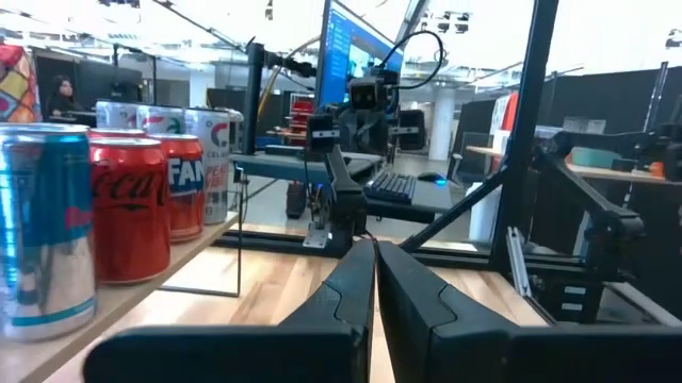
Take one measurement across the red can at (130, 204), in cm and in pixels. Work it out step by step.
Real size ≈ 12.1 cm
Edge pixels: (128, 139), (133, 281)
Size in the image = √((133 − 128)² + (281 − 139)²) = 142 px
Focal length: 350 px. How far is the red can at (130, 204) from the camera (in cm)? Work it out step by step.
Distance = focal length × real size / size in the image = 350 × 12.1 / 142 = 29.8 cm
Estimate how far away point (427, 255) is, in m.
0.79
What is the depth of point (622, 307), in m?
2.46
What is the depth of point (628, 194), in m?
2.63
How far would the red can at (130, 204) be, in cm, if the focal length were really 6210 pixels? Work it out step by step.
Distance = focal length × real size / size in the image = 6210 × 12.1 / 142 = 529.2 cm
